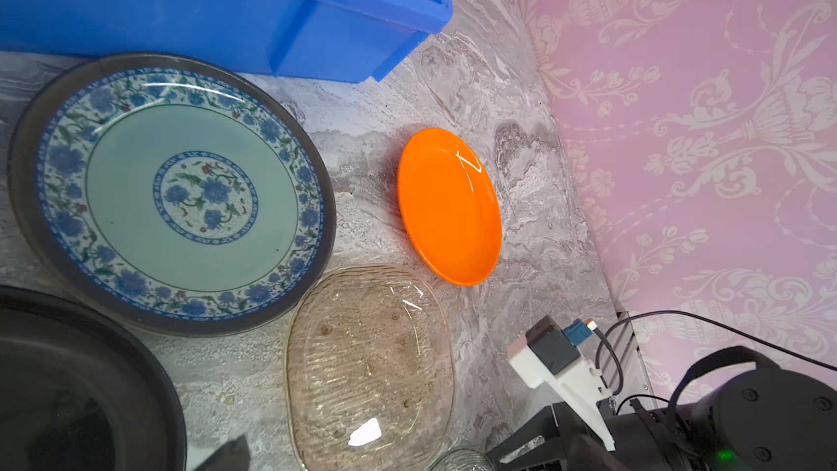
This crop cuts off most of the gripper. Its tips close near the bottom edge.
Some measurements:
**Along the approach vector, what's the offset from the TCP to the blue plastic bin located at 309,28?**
6.9 inches.

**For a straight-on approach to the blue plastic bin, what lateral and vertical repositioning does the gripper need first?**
Left: 2.3 inches / up: 4.7 inches.

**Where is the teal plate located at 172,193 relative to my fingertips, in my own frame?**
Left: 5.2 inches / up: 1.5 inches / forward: 4.7 inches.

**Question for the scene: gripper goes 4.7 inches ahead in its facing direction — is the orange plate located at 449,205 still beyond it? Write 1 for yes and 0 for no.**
1

